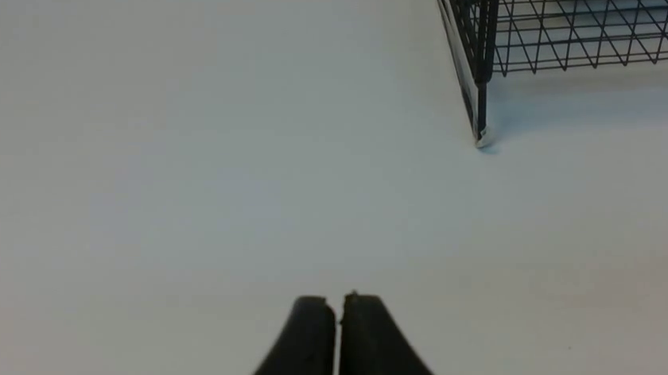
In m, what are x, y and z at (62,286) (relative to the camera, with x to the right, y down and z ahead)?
(-0.118, 0.043, 0.313)

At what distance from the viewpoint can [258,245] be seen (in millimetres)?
320

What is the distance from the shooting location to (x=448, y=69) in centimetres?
40.2

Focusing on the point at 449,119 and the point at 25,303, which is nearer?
the point at 25,303

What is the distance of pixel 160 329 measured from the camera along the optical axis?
29.2 cm

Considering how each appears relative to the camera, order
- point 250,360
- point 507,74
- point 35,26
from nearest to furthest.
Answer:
1. point 250,360
2. point 507,74
3. point 35,26

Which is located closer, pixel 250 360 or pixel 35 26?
pixel 250 360

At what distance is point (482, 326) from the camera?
280 millimetres

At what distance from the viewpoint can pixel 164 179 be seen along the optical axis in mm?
357

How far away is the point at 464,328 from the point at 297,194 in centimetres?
10.5

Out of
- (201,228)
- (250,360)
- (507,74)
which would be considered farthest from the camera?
(507,74)

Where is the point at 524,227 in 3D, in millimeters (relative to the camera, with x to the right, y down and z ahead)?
(82, 17, 314)

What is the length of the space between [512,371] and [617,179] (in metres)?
0.116

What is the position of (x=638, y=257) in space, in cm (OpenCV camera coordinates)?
(12.4, 2.8, 29.7)

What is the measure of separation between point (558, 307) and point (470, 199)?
0.219ft

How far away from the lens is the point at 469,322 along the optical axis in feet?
0.923

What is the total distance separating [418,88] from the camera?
39.2 cm

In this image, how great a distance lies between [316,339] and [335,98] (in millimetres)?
303

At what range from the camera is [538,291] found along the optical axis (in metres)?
0.289

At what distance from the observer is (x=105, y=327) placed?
0.295 metres

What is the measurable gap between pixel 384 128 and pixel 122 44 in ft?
0.625

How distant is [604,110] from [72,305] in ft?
0.882
